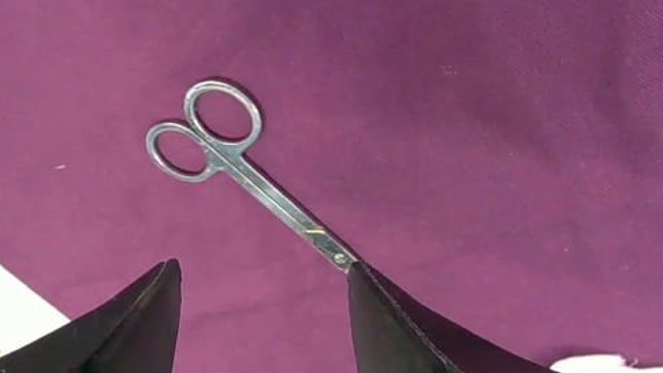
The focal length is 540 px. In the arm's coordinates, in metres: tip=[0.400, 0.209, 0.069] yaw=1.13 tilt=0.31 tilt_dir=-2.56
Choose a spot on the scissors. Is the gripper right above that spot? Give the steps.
Scissors: pixel (224, 155)
Going straight down, the gripper lands at: (305, 157)
Error right in the picture ≈ -0.030 m
Error up in the picture ≈ -0.004 m
Picture right, in the arm's axes = (cos(yaw), sin(yaw)) = (cos(1.13), sin(1.13)) = (0.427, 0.904)
Picture up, in the arm's axes = (-sin(yaw), cos(yaw)) = (-0.904, 0.427)
Move = error right × picture right + error up × picture up = -0.030 × (0.427, 0.904) + (-0.004) × (-0.904, 0.427) = (-0.009, -0.029) m
Goal = tip + move = (0.400, 0.209) + (-0.009, -0.029) = (0.391, 0.180) m
Length of the move = √((-0.009)² + (-0.029)²) = 0.030 m
Lined up (within 0.02 m)? 0.030 ≥ 0.02, so no
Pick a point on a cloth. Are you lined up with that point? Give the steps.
Cloth: pixel (458, 45)
Going straight down, the gripper lands at: (305, 157)
Error right in the picture ≈ 0.041 m
Error up in the picture ≈ 0.048 m
Picture right, in the arm's axes = (cos(yaw), sin(yaw)) = (cos(1.13), sin(1.13)) = (0.427, 0.904)
Picture up, in the arm's axes = (-sin(yaw), cos(yaw)) = (-0.904, 0.427)
Move = error right × picture right + error up × picture up = 0.041 × (0.427, 0.904) + 0.048 × (-0.904, 0.427) = (-0.026, 0.058) m
Goal = tip + move = (0.400, 0.209) + (-0.026, 0.058) = (0.374, 0.267) m
Length of the move = √((-0.026)² + 0.058²) = 0.064 m
Lined up (within 0.02 m)? 0.064 ≥ 0.02, so no
